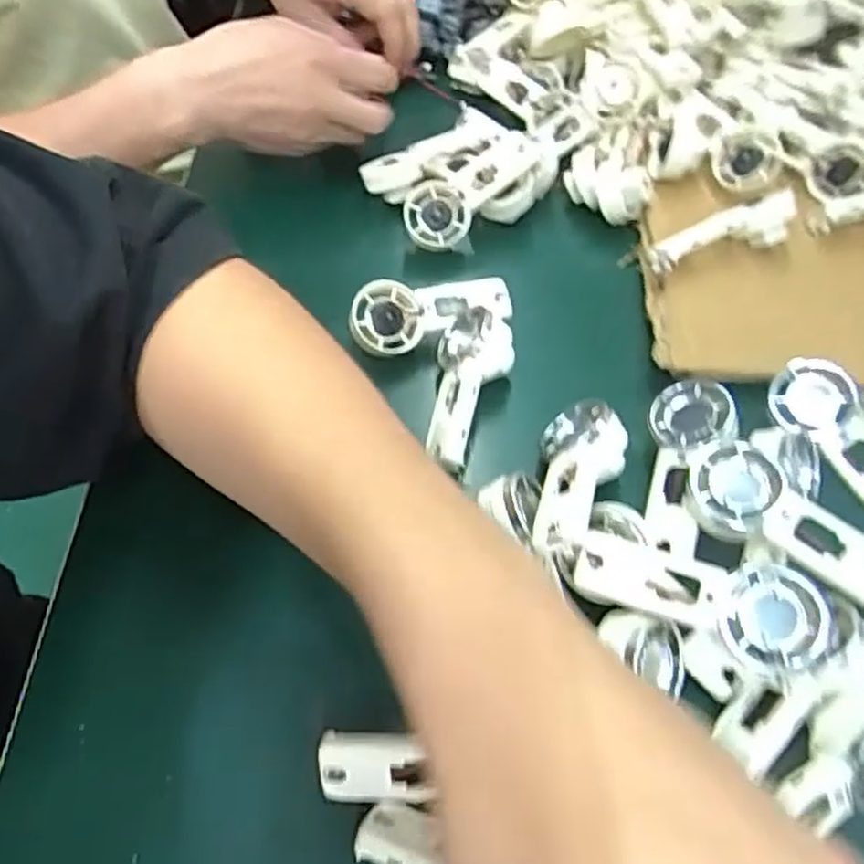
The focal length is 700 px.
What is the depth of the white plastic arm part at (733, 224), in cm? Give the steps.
Edge pixels: (648, 262), (797, 211)
Actual span ≈ 9.2 cm
Apparent span = sqrt((797 - 648)^2 + (262 - 211)^2) = 157 px
Distance from the camera = focal length * actual span / apparent span = 700 * 9.2 / 157 = 41.0 cm
